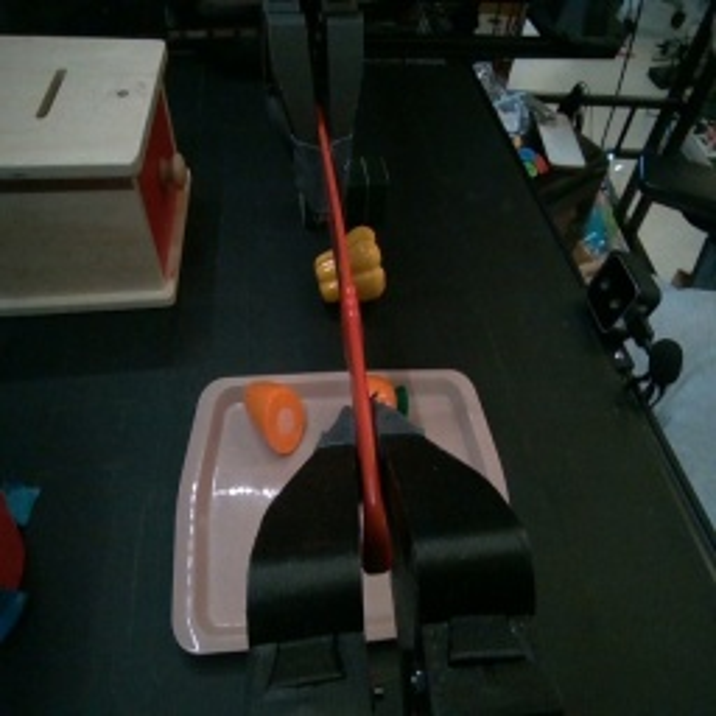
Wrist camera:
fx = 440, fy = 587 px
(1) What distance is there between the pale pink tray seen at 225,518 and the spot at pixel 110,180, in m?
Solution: 0.206 m
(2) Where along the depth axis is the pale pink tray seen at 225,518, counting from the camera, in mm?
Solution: 293 mm
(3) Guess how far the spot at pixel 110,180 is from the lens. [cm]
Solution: 32.3 cm
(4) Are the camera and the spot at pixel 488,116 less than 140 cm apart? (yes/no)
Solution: yes
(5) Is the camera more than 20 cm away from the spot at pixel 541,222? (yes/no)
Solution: yes
